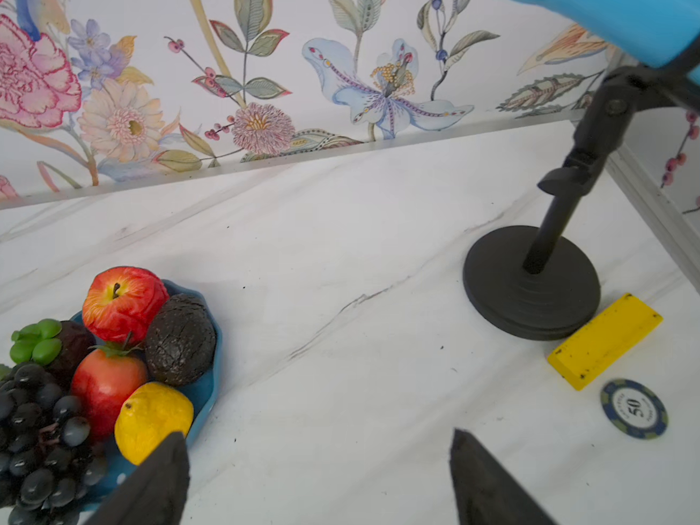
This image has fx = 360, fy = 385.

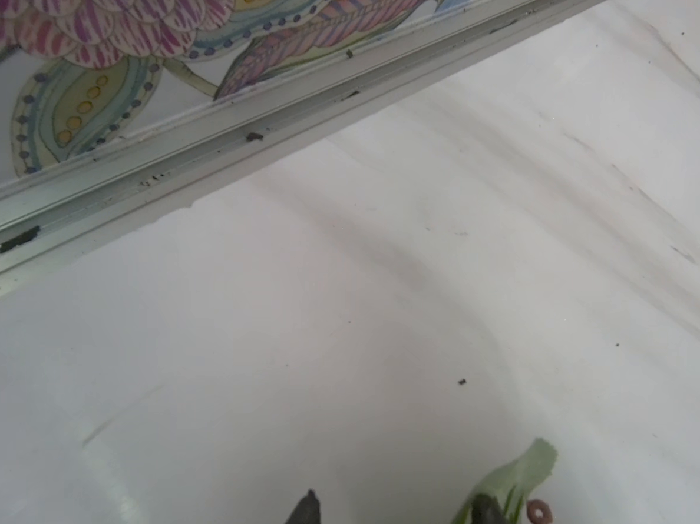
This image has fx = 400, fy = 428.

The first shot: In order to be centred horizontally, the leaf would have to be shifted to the right.
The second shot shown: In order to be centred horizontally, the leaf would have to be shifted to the right.
